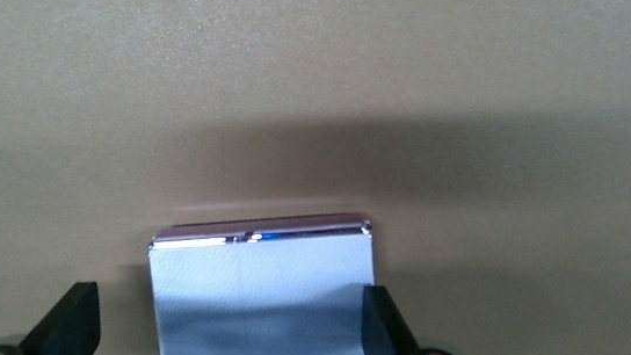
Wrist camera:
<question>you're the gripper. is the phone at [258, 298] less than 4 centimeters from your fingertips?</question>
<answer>Yes</answer>
